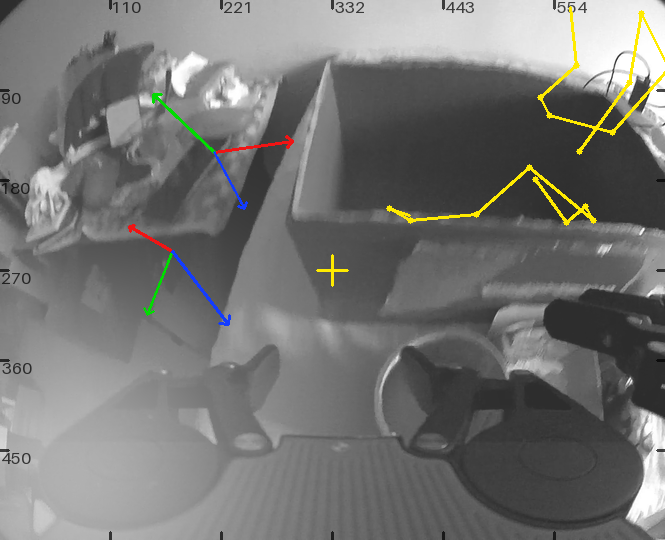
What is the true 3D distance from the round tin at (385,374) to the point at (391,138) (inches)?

9.3

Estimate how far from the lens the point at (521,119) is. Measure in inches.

9.8

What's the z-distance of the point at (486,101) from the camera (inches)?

9.5

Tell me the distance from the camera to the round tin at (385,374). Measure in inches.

6.8

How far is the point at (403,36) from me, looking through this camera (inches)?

19.2

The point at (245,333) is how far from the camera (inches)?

9.9

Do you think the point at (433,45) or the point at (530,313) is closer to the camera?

point at (530,313)

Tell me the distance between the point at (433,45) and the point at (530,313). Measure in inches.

23.4

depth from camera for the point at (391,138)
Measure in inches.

11.7

